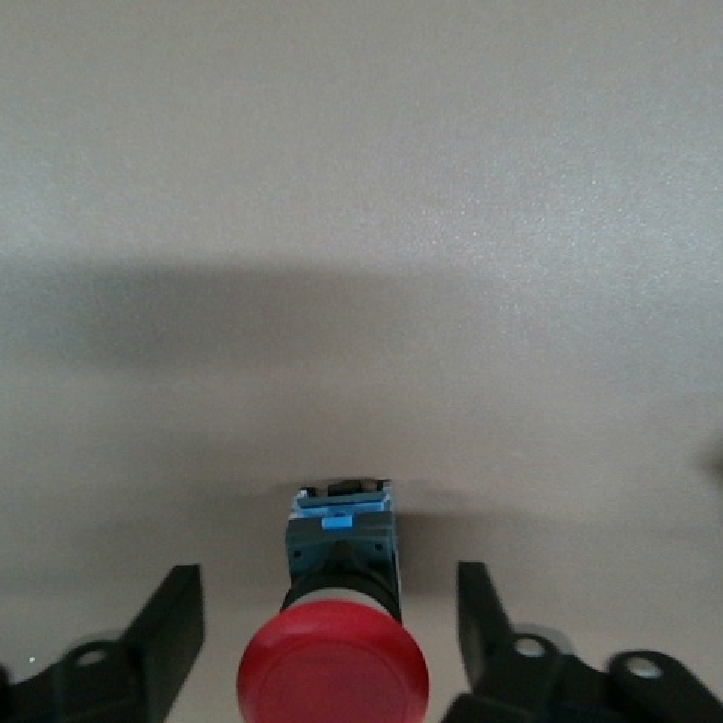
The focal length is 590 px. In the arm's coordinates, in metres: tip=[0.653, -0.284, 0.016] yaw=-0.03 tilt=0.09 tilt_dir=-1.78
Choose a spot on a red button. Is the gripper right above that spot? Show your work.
Red button: pixel (336, 677)
Where the gripper would land: (331, 588)
Gap right in the picture ≈ 0.005 m
Gap up in the picture ≈ 0.010 m (measured in the arm's xy plane; from this camera angle, the point appears below the landing spot)
Picture right, in the arm's axes = (cos(yaw), sin(yaw)) = (cos(-0.03), sin(-0.03)) = (1.000, -0.030)
Picture up, in the arm's axes = (-sin(yaw), cos(yaw)) = (0.030, 1.000)
Move = gap right · picture right + gap up · picture up = 0.005 · (1.000, -0.030) + 0.010 · (0.030, 1.000) = (0.005, 0.010) m
Target = tip + move = (0.653, -0.284) + (0.005, 0.010) = (0.658, -0.274) m
Length of the move = √(0.005² + 0.010²) = 0.011 m
Lined up (within 0.02 m)? 0.011 < 0.02, so yes
